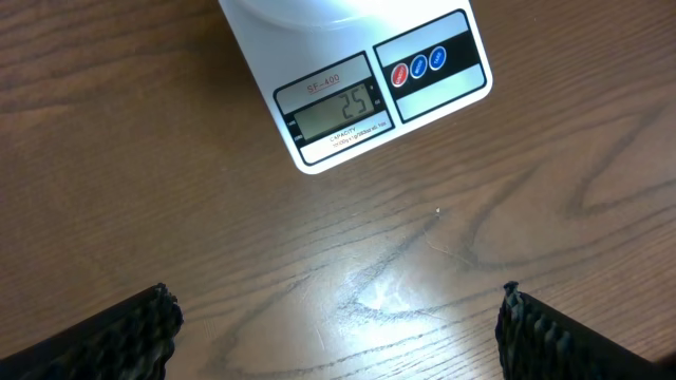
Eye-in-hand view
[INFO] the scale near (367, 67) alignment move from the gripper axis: Right 1 inch and up 2 inches.
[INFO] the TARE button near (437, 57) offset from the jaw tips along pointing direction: 7 inches.
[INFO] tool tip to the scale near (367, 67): 7 inches.
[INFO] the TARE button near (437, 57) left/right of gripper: Right.
